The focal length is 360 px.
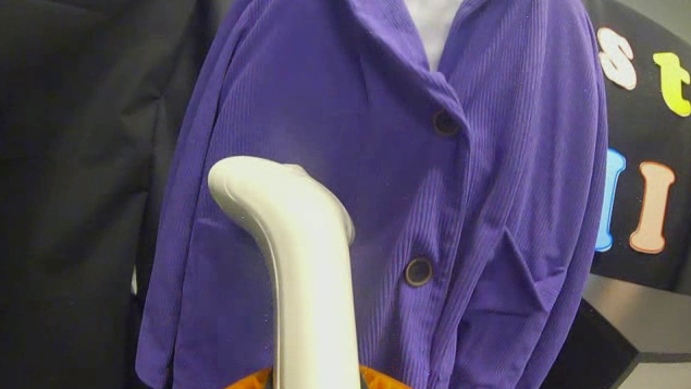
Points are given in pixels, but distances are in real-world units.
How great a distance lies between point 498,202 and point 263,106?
0.19 m

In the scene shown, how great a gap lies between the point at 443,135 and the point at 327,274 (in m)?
0.16

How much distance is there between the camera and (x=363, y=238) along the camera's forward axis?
0.860 ft

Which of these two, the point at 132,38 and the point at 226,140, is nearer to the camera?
the point at 226,140

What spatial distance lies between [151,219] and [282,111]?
64.0 cm

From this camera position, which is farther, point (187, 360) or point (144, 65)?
point (144, 65)

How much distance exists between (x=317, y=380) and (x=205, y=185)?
0.21m

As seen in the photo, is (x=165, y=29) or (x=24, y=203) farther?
(x=165, y=29)

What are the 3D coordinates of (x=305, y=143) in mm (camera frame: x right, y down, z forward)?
(-30, -44, 264)

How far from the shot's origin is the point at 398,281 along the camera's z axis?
24.6 cm

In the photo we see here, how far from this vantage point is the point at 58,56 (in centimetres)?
48.2

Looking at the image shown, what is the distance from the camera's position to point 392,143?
25.7 cm

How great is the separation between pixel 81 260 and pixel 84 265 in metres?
0.01

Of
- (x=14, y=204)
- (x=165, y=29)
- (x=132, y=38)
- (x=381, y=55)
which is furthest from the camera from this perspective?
(x=165, y=29)

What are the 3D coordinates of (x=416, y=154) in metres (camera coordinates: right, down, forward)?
(0.052, -0.034, 0.256)

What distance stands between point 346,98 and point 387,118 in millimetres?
35

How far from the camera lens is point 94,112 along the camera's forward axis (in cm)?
60.0

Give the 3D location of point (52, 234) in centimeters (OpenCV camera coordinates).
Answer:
(-59.8, 8.4, 54.7)

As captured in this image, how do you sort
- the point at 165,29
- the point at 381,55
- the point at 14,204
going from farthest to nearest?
the point at 165,29 → the point at 14,204 → the point at 381,55

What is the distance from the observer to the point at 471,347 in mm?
256

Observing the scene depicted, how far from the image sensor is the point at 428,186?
251mm

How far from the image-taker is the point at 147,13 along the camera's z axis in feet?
2.16

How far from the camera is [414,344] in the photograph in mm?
234
